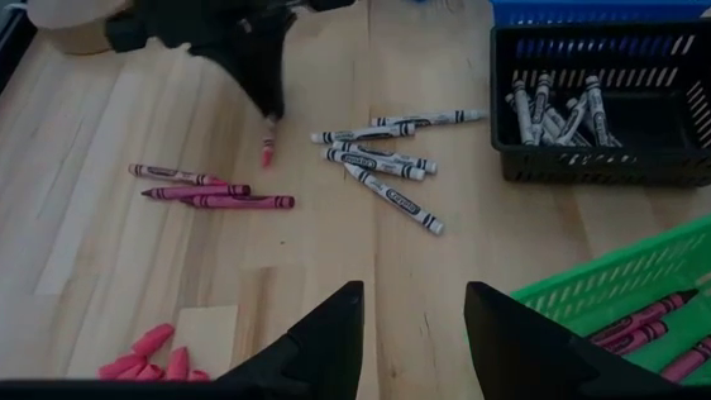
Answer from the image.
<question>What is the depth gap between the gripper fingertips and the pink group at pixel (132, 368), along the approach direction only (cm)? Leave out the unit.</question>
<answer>10.7</answer>
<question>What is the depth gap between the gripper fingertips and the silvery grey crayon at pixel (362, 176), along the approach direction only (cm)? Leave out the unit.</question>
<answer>20.0</answer>
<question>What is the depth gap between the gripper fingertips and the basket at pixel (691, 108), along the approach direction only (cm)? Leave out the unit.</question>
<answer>20.2</answer>
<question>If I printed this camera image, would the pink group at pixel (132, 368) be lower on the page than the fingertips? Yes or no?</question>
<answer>Yes</answer>
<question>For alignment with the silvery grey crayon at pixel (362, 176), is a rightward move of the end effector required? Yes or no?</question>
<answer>No</answer>
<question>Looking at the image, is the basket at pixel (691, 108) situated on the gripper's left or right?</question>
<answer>right</answer>
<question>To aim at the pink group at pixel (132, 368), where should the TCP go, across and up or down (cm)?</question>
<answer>16.2 left and 10.8 down</answer>
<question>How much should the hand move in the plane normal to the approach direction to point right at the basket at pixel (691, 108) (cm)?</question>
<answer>20.7 right and 3.9 up</answer>
